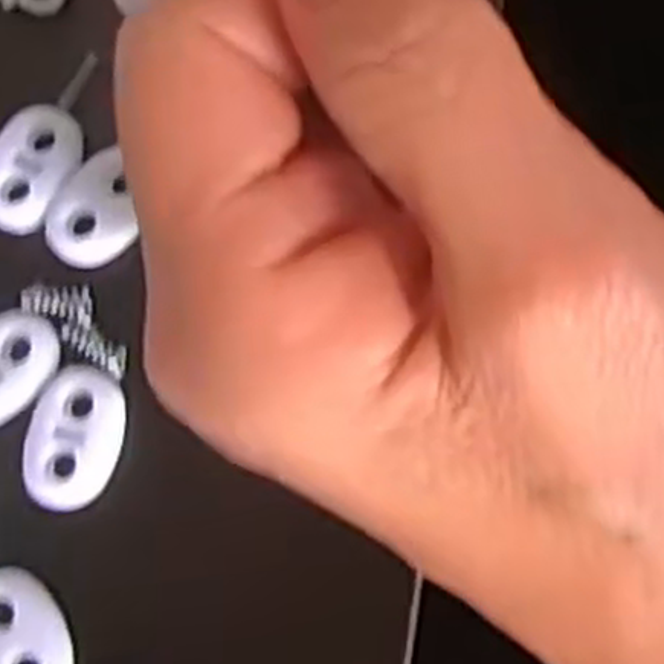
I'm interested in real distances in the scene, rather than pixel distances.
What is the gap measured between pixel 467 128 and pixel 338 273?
23 mm

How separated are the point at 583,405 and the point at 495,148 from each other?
1.20 inches

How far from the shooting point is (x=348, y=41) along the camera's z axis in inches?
5.10

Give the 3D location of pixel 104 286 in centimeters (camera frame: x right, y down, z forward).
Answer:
(-4.1, -0.8, 21.1)

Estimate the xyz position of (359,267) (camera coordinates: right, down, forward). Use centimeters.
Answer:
(0.3, -0.8, 13.5)

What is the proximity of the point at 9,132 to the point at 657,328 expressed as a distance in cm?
13.2

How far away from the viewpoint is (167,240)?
0.14 metres

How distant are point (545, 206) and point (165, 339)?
48mm

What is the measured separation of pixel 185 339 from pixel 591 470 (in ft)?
0.16

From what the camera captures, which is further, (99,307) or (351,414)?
(99,307)

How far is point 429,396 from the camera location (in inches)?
5.25

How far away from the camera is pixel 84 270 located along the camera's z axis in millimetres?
210

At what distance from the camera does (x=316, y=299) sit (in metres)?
0.13

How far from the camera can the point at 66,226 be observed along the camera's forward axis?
0.21m

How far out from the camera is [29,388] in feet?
0.67

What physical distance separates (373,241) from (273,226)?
1.2 cm

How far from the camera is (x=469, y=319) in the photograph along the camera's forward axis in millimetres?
126

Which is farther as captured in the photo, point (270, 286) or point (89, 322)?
point (89, 322)

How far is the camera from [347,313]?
0.434 ft

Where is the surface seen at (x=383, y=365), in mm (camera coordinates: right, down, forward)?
(6, 4, 133)

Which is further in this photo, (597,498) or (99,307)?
(99,307)
